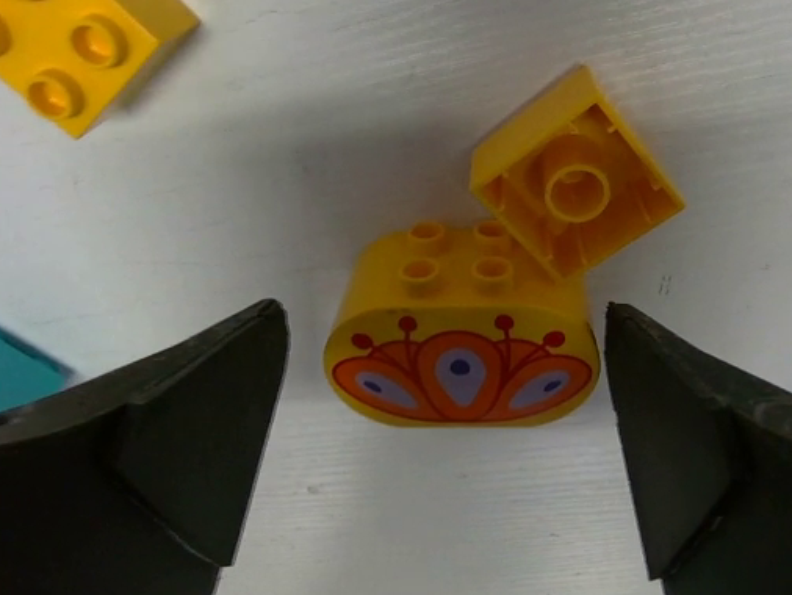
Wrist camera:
Is the gripper more to the left than the whole long yellow brick at [75, 18] is?
(A) Yes
(B) No
B
Teleop check — nudging the hand 4 centimetres forward, would it still be short of the whole long yellow brick at [75, 18]?
(A) No
(B) Yes
A
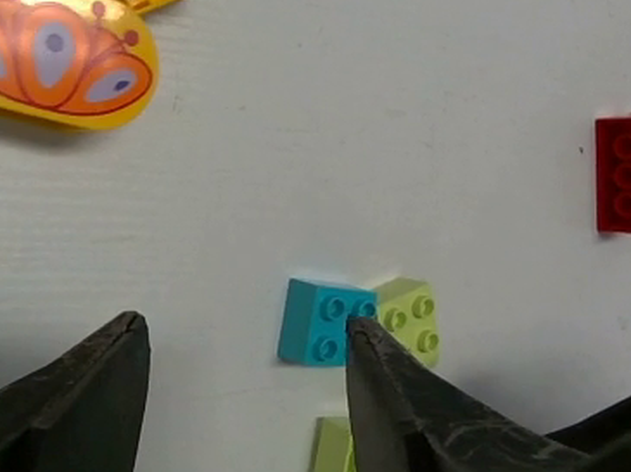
Is the gripper more to the left than the cyan lego at [315, 312] is?
(A) No
(B) Yes
B
Teleop check — nudging the hand 3.7 centimetres forward, would it still be short of the cyan lego at [315, 312]?
(A) Yes
(B) No
A
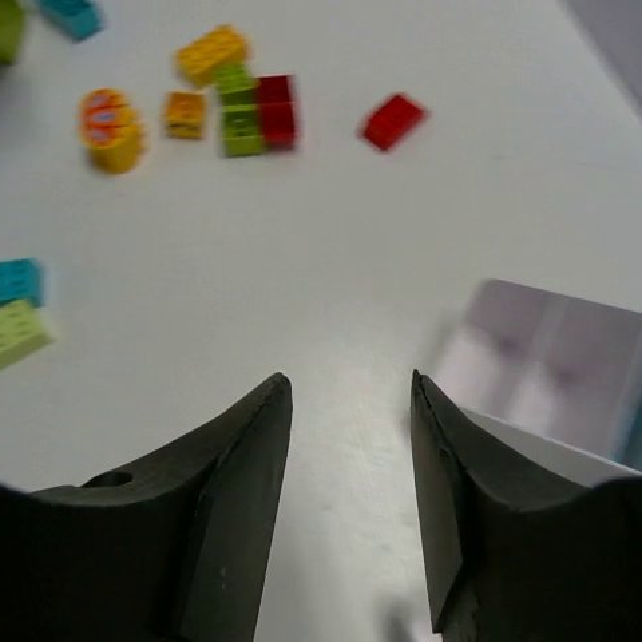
Is the gripper more to the left than the green brick at [7, 335] is?
(A) Yes
(B) No
B
Teleop check — nudging the hand 20 centimetres forward, would it still be short of the green brick at [7, 335]?
(A) No
(B) Yes
A
